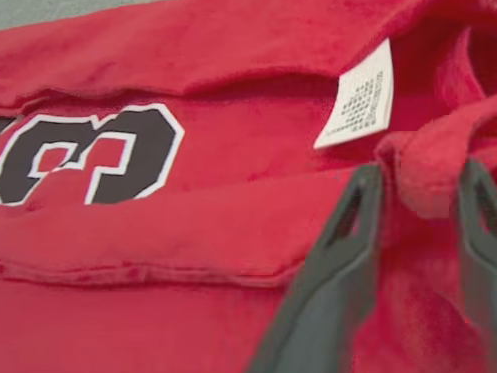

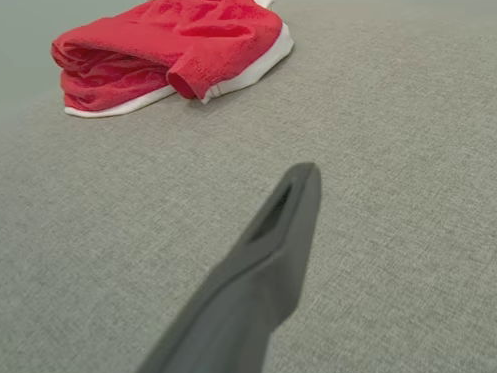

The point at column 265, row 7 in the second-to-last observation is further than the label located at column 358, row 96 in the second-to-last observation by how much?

approx. 46mm

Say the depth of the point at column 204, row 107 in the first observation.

approx. 197mm

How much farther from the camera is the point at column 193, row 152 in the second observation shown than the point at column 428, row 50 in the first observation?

201mm

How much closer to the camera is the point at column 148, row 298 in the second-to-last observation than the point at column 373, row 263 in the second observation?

53mm

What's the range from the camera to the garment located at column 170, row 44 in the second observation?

approx. 394mm

